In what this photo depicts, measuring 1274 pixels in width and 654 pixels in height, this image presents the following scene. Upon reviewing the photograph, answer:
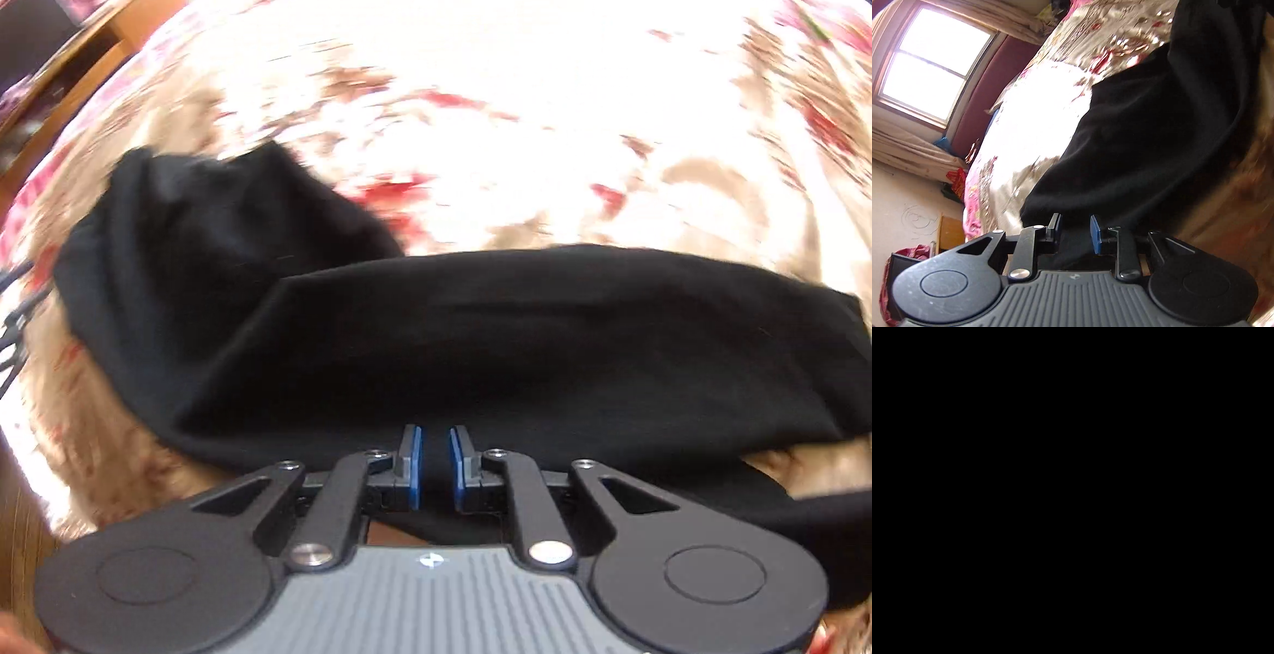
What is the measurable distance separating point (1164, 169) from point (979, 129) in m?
2.095

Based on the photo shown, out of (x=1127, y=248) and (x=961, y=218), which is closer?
(x=1127, y=248)

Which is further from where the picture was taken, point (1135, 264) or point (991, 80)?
point (991, 80)

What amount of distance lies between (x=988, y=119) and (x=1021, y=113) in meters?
1.391

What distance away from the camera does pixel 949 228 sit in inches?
43.77

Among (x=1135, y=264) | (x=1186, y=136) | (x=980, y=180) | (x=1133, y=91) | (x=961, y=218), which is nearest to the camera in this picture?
(x=1135, y=264)

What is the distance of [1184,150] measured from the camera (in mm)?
170

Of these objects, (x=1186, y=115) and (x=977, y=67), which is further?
(x=977, y=67)

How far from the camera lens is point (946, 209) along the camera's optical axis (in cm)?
173.6

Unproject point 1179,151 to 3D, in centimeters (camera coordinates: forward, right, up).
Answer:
(17.3, 11.1, 2.4)

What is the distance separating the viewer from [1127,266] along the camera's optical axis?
0.063m

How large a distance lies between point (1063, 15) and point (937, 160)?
197.0 centimetres

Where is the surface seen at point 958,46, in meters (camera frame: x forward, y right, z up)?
(1.475, -1.355, 1.486)

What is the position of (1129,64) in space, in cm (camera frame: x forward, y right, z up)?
(31.4, 10.9, 21.7)

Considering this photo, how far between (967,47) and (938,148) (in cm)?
124.0

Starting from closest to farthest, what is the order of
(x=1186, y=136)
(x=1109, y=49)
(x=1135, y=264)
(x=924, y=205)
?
1. (x=1135, y=264)
2. (x=1186, y=136)
3. (x=1109, y=49)
4. (x=924, y=205)

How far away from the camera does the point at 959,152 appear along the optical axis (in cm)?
187.9

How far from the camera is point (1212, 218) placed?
13.9cm

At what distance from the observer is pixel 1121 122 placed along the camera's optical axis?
21.4 cm

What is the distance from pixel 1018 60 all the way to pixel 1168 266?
214.9cm

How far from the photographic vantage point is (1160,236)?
86 mm

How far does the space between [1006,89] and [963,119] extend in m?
0.603

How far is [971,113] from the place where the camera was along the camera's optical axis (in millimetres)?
1764
